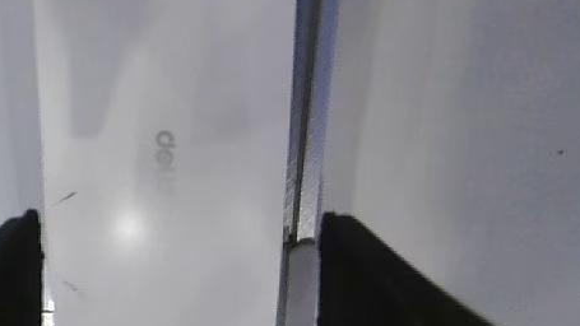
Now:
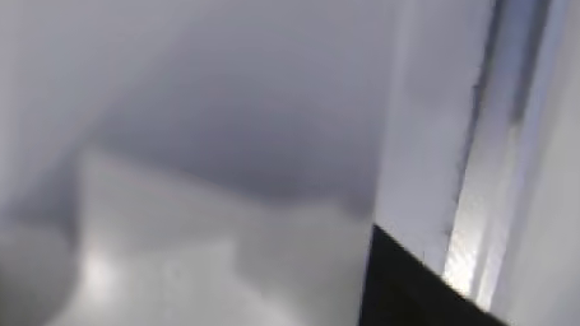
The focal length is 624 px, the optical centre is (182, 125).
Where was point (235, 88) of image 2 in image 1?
out of view
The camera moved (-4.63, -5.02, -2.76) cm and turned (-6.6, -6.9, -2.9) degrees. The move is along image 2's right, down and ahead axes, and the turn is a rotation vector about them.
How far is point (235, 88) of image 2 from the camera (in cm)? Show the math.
Same point in image 1: out of view, so can't triangulate
Estimated depth ≈ 8.8 cm
